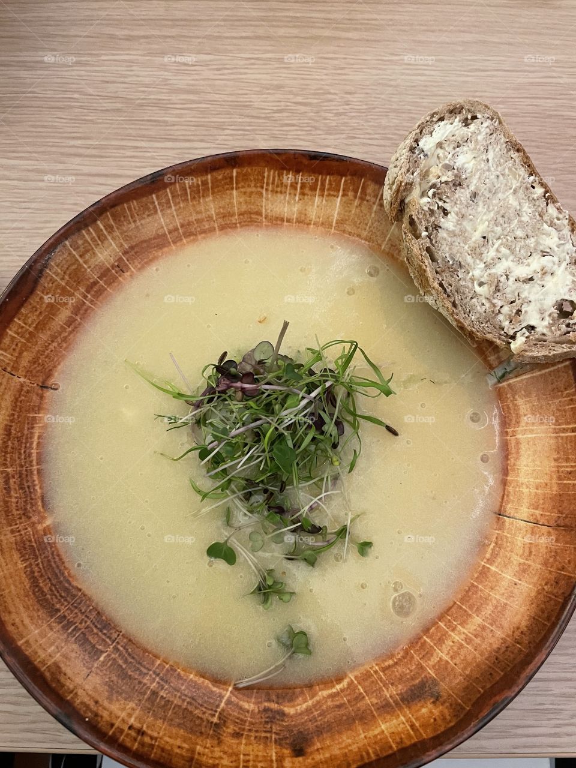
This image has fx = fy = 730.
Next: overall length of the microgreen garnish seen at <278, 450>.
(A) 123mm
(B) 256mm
A
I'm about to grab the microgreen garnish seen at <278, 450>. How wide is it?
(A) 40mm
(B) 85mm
B
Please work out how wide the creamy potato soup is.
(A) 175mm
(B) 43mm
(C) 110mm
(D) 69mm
A
